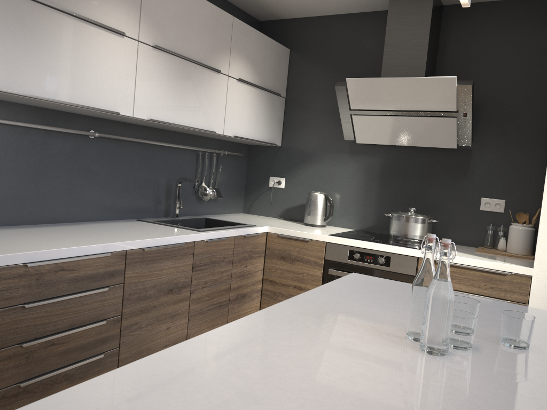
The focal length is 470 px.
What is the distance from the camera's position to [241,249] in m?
3.07

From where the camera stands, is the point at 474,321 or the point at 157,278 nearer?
the point at 474,321

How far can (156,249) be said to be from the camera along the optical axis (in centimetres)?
235

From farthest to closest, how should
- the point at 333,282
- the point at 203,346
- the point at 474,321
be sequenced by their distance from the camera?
the point at 333,282 → the point at 474,321 → the point at 203,346

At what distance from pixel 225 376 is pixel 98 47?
1.91 meters

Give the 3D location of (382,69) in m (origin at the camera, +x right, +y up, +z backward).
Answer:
(0.74, 0.92, -3.20)

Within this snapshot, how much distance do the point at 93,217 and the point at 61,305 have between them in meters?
0.91

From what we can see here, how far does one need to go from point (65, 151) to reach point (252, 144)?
5.97ft

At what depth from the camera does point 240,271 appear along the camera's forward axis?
3085 mm

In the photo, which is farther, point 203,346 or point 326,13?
point 326,13

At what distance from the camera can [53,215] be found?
2.52 meters

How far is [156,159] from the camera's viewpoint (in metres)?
3.14

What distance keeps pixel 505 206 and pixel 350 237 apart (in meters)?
1.05

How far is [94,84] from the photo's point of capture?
2.28 m

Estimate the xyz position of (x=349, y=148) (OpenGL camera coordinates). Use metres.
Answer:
(0.58, 0.44, -3.66)

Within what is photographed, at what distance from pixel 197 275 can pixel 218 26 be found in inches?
62.6

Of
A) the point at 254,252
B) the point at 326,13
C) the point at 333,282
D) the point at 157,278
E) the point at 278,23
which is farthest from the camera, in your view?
the point at 278,23

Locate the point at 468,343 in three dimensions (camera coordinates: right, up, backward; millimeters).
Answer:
(468, -332, -1135)

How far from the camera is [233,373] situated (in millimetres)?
891

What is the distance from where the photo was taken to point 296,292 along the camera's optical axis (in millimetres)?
3229

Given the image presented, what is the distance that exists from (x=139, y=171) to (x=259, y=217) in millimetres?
1229

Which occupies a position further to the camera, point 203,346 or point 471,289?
point 471,289

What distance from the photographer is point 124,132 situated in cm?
288
